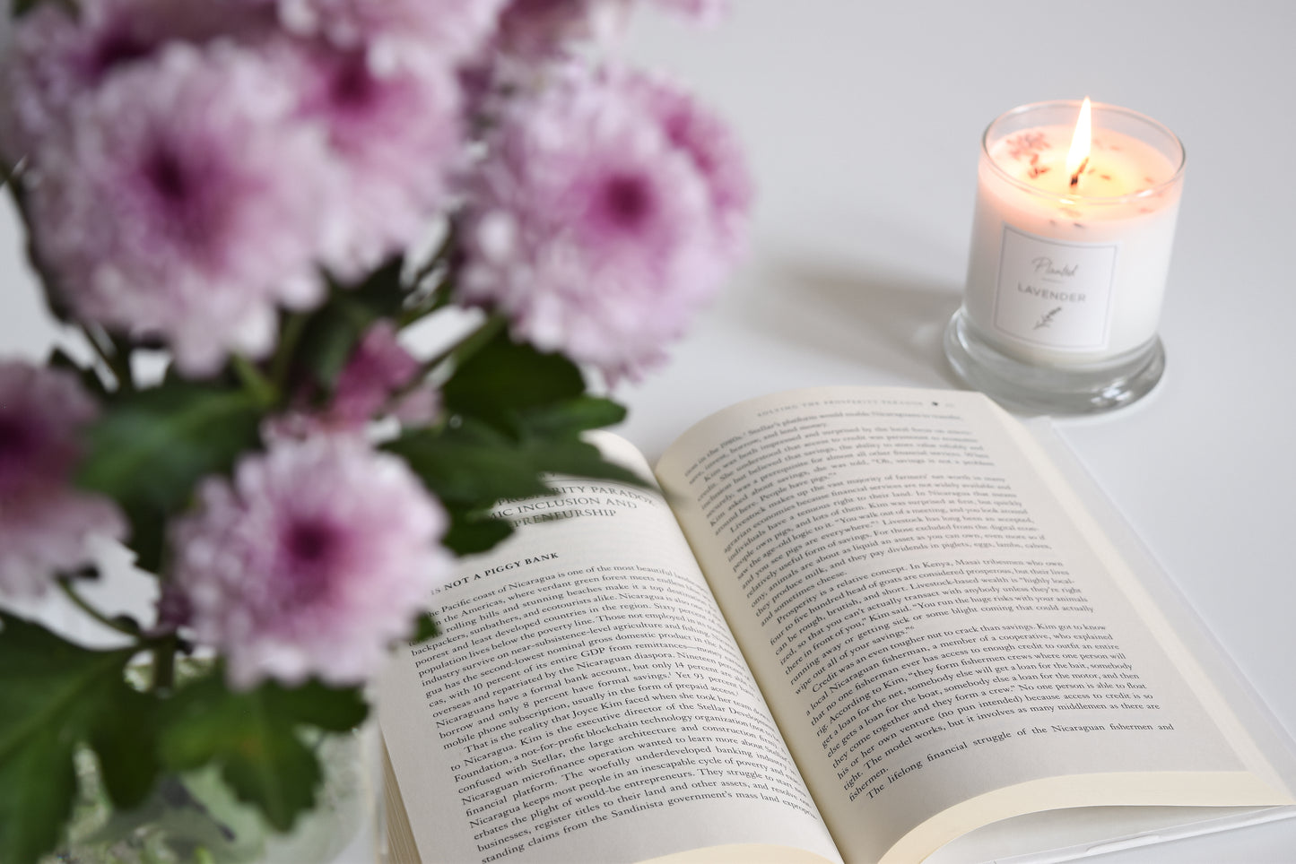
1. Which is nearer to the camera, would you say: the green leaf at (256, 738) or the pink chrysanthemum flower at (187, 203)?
the pink chrysanthemum flower
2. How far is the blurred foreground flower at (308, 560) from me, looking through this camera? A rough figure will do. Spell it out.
three hundred ninety-four millimetres
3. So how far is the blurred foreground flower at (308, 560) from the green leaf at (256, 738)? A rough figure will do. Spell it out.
sixty-nine millimetres
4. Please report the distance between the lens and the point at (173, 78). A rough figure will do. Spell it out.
three hundred seventy-five millimetres
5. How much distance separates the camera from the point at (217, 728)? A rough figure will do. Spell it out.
four hundred forty-two millimetres
